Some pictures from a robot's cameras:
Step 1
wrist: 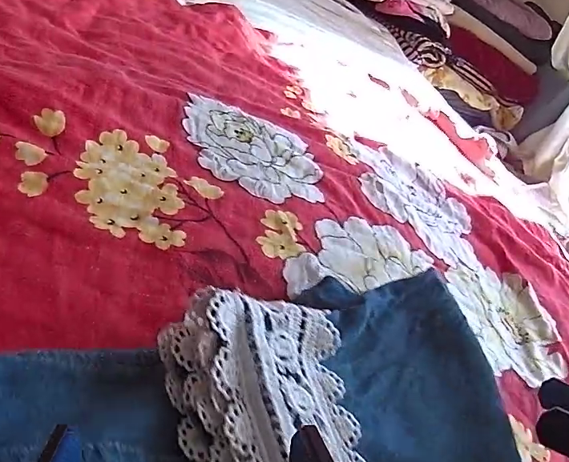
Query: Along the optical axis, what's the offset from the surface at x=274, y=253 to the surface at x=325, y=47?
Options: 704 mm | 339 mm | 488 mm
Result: 488 mm
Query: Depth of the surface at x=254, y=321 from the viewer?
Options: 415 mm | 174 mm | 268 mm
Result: 174 mm
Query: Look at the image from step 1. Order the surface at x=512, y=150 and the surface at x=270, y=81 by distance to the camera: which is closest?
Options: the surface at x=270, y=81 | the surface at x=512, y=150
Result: the surface at x=270, y=81
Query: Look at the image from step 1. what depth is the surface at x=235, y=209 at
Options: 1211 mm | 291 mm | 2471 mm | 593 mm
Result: 291 mm
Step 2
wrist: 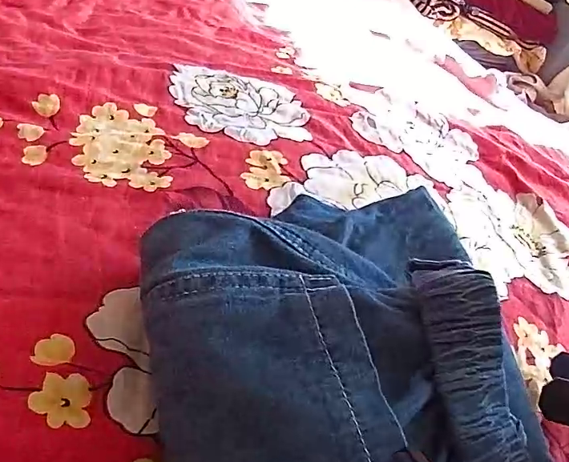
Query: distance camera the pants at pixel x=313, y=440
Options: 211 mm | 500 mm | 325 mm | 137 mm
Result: 137 mm
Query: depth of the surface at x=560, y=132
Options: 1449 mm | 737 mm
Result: 1449 mm
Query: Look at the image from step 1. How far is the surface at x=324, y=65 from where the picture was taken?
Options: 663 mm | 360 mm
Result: 663 mm
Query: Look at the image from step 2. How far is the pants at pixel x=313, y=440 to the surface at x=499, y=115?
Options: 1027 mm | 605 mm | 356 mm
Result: 605 mm
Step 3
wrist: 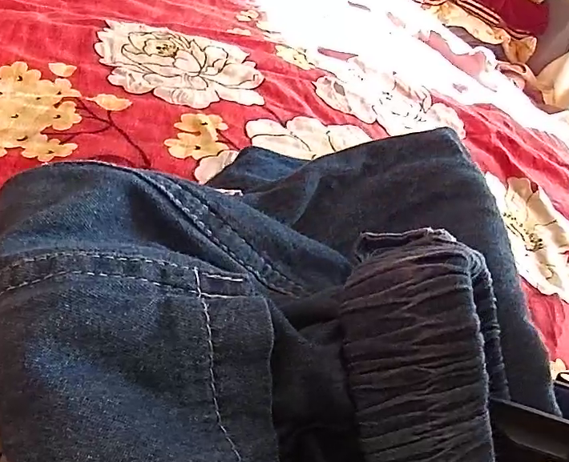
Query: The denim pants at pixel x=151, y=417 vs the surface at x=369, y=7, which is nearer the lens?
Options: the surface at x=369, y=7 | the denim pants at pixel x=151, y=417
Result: the denim pants at pixel x=151, y=417
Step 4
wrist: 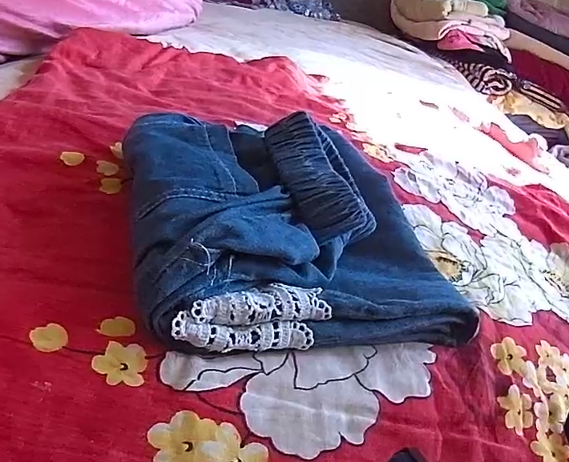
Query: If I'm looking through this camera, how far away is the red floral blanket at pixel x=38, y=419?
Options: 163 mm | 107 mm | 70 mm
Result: 163 mm
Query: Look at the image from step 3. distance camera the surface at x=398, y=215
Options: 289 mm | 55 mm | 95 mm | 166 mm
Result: 166 mm
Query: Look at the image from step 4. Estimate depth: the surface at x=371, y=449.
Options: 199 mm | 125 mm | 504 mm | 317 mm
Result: 199 mm
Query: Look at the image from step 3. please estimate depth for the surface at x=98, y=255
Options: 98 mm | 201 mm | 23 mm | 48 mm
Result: 98 mm
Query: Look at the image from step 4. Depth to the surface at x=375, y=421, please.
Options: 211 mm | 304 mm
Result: 211 mm
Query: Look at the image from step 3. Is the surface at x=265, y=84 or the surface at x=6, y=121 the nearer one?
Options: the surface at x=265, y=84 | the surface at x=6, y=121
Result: the surface at x=6, y=121
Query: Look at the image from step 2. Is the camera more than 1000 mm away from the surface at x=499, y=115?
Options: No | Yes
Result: No
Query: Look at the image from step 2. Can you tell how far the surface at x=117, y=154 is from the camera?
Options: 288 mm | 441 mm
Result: 288 mm
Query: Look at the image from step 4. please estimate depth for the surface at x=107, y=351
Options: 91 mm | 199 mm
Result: 199 mm
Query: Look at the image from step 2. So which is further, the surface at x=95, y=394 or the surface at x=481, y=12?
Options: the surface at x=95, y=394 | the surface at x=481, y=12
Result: the surface at x=481, y=12
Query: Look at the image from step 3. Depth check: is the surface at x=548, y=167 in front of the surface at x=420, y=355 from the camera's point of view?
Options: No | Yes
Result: No
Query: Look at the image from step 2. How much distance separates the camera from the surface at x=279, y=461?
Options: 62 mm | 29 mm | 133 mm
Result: 133 mm
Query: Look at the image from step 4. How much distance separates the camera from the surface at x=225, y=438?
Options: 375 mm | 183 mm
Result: 183 mm
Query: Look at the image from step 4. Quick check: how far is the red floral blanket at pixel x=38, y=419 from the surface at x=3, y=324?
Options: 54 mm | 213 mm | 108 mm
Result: 54 mm
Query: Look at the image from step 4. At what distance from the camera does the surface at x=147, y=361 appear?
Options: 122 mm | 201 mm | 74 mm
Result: 201 mm
